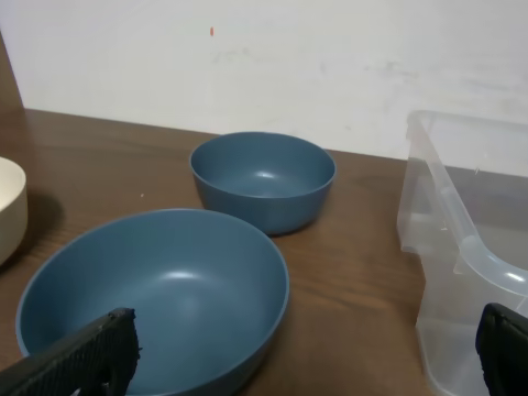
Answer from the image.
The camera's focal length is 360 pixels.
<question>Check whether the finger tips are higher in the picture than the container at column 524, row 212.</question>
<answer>no</answer>
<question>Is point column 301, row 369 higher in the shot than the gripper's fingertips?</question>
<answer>no</answer>
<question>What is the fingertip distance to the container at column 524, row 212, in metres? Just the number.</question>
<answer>0.440</answer>
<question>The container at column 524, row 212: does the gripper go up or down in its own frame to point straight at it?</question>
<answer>down</answer>
